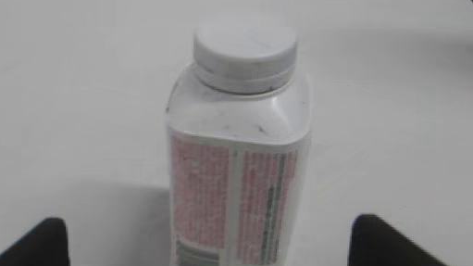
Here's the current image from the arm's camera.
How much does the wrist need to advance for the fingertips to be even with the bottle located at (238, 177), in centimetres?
About 5.2 centimetres, forward only.

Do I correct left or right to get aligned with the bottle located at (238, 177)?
Going by the photo, right.

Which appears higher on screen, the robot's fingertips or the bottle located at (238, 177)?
In the photo, the bottle located at (238, 177) appears higher than the robot's fingertips.

